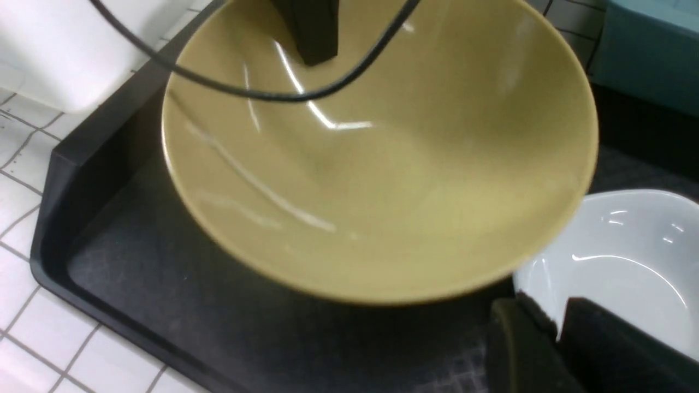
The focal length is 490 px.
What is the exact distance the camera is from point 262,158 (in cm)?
24.5

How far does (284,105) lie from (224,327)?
0.133 meters

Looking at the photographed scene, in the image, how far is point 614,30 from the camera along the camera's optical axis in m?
0.329

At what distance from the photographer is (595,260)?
300 mm

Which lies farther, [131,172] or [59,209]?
[131,172]

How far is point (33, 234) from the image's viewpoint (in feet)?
1.073

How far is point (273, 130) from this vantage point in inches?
10.05

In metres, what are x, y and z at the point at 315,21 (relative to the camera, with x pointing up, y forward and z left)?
(0.091, 0.245, 0.022)

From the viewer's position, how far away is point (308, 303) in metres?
0.297

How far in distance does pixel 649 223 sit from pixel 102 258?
335 millimetres

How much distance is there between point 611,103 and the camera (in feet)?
1.223

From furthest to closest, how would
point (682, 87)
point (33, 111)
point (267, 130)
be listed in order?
1. point (33, 111)
2. point (682, 87)
3. point (267, 130)

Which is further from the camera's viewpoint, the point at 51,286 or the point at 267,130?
the point at 51,286

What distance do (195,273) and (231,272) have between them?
0.022m

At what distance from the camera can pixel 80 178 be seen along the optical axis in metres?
0.315

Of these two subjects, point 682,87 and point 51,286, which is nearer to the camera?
point 51,286

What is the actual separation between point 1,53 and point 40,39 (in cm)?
3.7

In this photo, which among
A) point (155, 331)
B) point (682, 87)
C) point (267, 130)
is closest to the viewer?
point (267, 130)

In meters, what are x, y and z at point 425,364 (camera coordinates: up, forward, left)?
(-0.089, 0.276, -0.037)

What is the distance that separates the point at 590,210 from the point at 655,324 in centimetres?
7.2

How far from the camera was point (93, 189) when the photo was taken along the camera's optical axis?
326mm

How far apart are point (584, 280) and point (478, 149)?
0.112 m

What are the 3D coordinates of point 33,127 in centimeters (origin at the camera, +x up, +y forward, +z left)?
(5.9, 37.8, 24.8)
